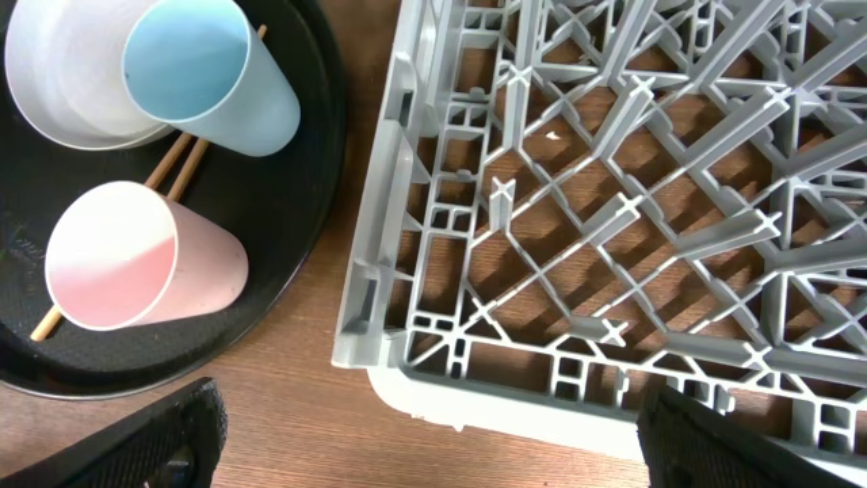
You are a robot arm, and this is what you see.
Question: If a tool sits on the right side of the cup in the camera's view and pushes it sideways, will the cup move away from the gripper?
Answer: yes

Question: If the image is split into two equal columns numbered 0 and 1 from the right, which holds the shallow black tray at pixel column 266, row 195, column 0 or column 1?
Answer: column 1

